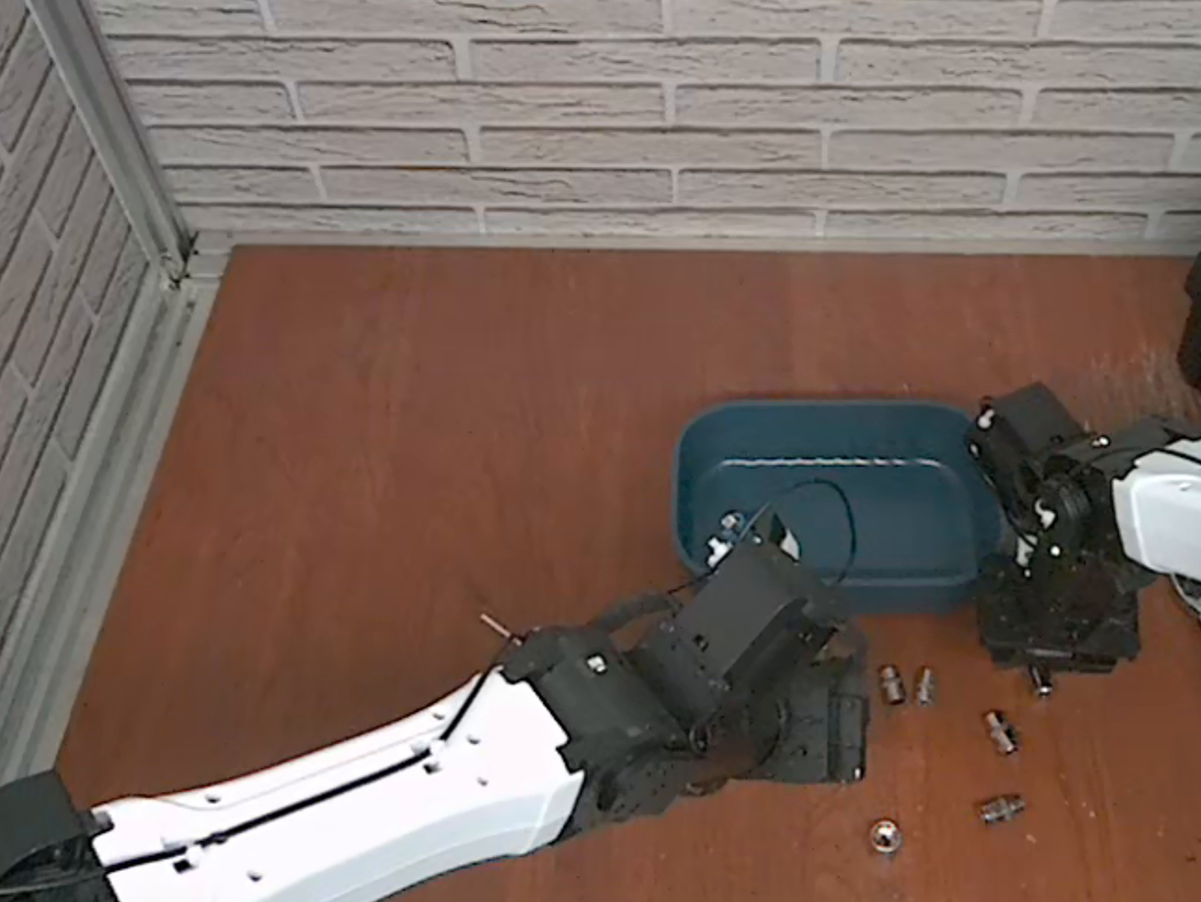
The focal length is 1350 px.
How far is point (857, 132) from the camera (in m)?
1.17
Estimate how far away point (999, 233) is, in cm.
125.9
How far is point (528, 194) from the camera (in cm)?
123.0
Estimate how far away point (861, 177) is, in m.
1.21
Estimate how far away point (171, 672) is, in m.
0.95
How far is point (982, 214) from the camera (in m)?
1.25
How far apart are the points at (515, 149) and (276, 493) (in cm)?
36.1
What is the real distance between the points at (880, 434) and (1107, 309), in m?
0.27
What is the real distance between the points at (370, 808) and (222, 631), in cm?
56.2
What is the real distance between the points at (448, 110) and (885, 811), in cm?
67.5
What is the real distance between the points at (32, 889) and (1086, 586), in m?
0.56
